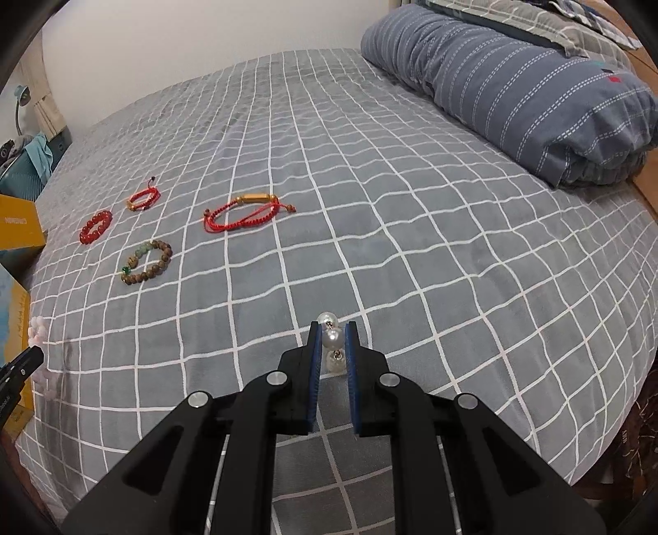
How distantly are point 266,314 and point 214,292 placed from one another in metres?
0.05

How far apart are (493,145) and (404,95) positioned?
1.042 feet

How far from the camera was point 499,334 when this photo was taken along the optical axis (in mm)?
164

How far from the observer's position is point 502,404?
13.2cm

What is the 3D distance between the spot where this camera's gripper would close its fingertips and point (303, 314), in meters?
0.06

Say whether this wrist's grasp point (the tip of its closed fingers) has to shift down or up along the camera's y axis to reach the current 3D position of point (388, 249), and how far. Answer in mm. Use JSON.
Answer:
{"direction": "up", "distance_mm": 52}

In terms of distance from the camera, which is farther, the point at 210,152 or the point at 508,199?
the point at 210,152

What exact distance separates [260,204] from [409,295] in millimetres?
173

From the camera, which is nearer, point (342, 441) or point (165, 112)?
point (342, 441)

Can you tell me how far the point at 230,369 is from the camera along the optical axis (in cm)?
15.8

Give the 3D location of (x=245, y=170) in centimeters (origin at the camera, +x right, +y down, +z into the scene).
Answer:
(-12.0, -12.9, 30.6)

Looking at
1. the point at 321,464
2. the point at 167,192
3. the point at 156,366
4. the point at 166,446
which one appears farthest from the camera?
the point at 167,192

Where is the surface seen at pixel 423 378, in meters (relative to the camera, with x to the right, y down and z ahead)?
(0.059, 0.074, 0.152)

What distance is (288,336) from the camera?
0.562 feet

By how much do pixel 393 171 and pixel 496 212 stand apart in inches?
5.05

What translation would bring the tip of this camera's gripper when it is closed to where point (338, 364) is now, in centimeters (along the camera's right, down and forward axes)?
(0.0, 1.8, 0.7)

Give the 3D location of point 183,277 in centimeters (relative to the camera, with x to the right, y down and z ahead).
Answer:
(-13.9, 0.9, 20.1)

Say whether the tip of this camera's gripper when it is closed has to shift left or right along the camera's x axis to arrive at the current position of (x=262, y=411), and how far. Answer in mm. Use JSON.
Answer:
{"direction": "left", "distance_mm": 21}

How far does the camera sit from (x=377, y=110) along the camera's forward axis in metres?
0.45

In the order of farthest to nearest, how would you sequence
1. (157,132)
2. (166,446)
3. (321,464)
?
(157,132) → (321,464) → (166,446)

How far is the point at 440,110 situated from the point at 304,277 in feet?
1.71

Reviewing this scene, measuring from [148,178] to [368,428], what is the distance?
48.6 centimetres

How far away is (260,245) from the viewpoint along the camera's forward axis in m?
0.22

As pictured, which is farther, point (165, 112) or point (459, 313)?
point (165, 112)

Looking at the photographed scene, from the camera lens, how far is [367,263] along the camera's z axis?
20.7 cm

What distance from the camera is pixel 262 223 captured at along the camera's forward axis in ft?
0.77

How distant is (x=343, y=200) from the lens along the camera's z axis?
25.1 centimetres
